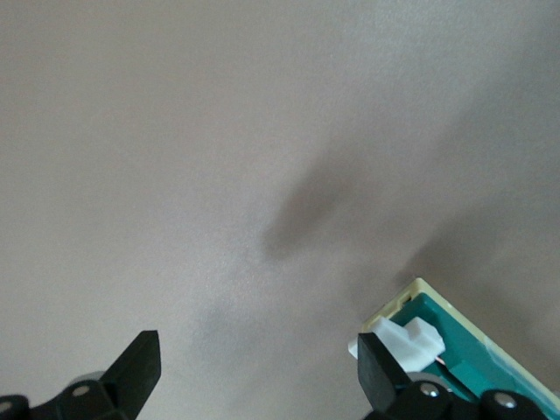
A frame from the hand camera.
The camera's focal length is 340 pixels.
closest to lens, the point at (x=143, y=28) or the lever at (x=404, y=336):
The lever at (x=404, y=336).
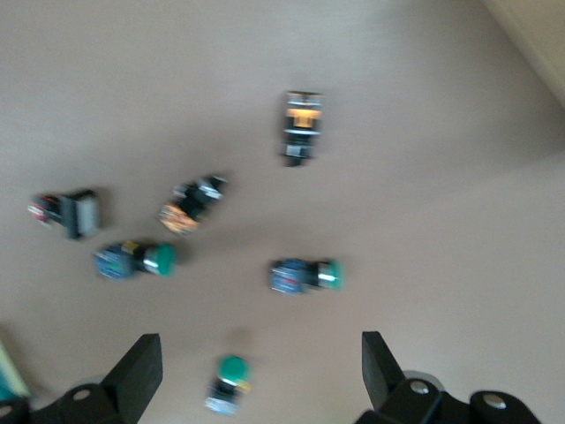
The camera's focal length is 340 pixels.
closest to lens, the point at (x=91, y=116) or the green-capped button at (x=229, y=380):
The point at (x=91, y=116).
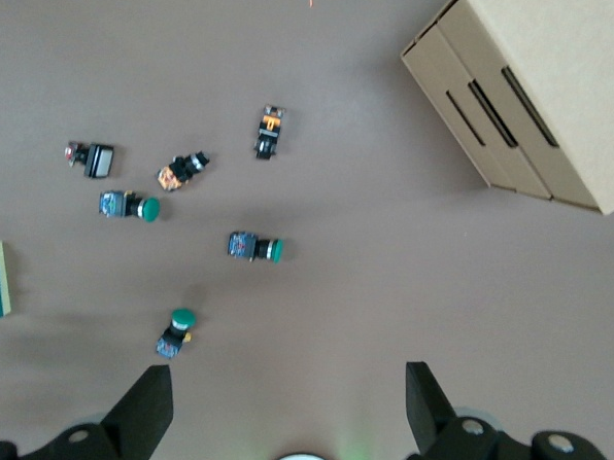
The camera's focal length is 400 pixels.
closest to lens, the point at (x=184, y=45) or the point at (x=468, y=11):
The point at (x=468, y=11).
